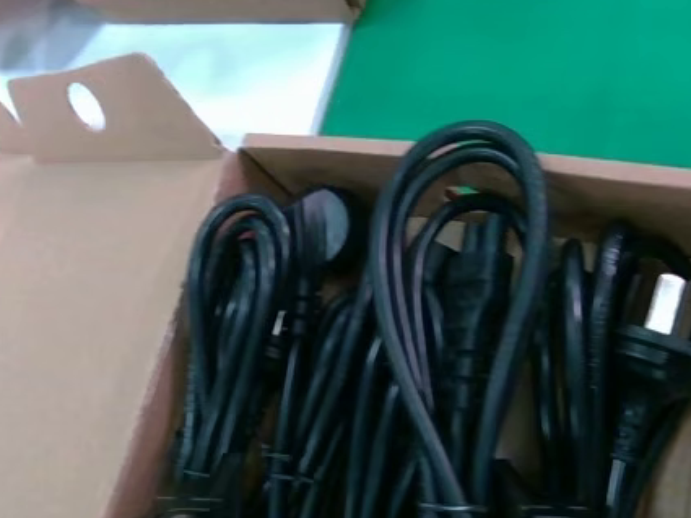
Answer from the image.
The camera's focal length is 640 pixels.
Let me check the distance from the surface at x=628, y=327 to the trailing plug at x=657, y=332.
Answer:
About 0.8 cm
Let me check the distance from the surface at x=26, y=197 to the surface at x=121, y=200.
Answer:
About 8.4 cm
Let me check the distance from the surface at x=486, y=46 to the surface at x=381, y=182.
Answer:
About 8.9 cm
